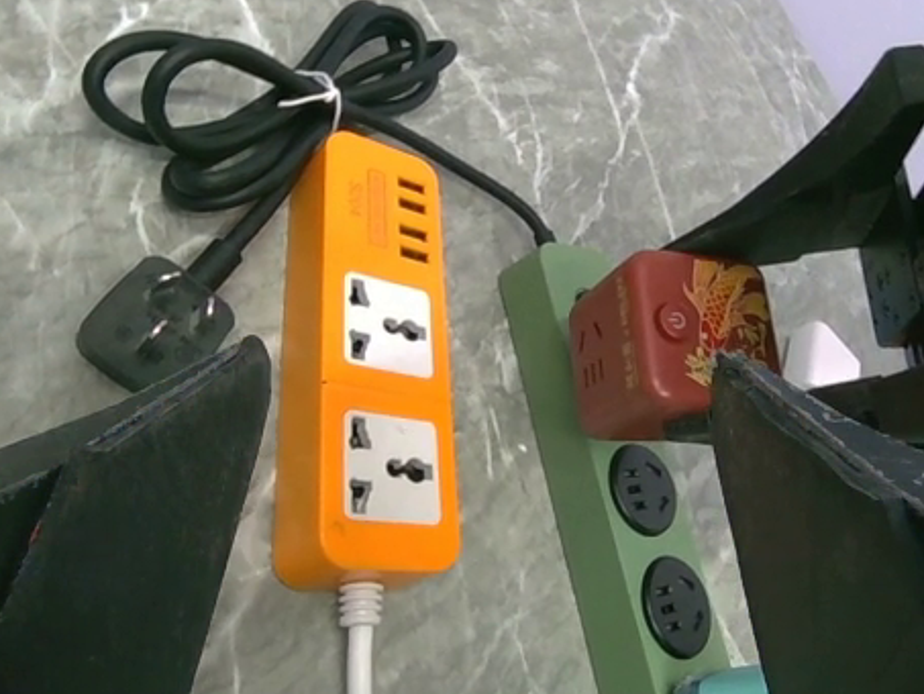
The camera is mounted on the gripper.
Compare the orange power strip at x=368, y=466 and the green strip at x=608, y=558: which one is closer to the gripper's fingertips? Answer: the orange power strip
Find the orange power strip at x=368, y=466 in the image. Is the red plug to the right or left of it? Answer: right
Relative to the orange power strip at x=368, y=466, is the red plug up or down in the image? Answer: up
